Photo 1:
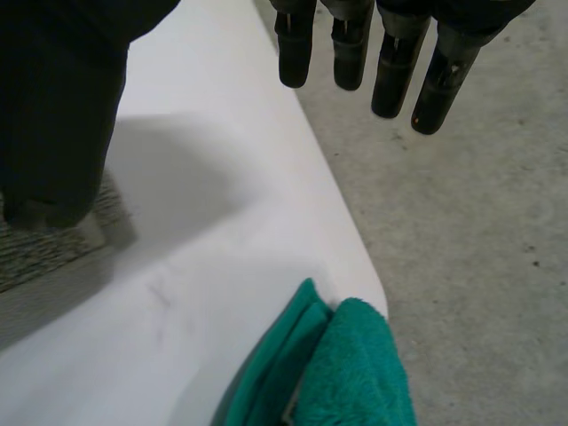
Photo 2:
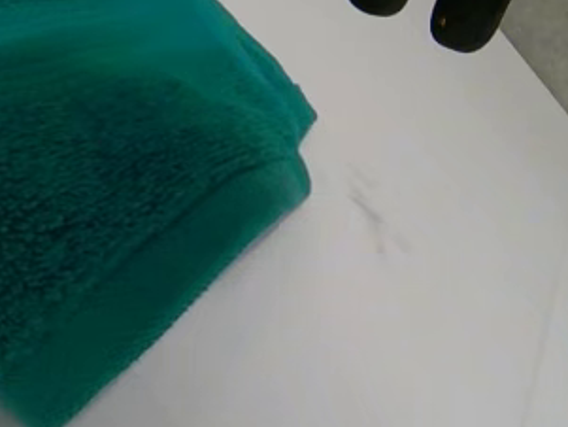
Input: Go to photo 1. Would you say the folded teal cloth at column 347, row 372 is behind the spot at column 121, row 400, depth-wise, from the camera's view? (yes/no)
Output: Yes.
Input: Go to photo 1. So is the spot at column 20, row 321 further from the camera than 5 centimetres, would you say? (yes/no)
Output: Yes.
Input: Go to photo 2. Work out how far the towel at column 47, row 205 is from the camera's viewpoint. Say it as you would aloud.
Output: Twenty centimetres.
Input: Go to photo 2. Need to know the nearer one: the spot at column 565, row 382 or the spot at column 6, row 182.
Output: The spot at column 6, row 182.
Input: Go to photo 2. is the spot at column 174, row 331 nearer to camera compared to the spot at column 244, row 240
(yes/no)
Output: Yes.
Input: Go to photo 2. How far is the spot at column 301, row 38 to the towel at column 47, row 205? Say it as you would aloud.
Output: Twenty centimetres.
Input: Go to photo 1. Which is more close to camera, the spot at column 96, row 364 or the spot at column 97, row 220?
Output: The spot at column 96, row 364.
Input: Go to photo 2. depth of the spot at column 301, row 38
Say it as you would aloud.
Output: Thirty-seven centimetres.
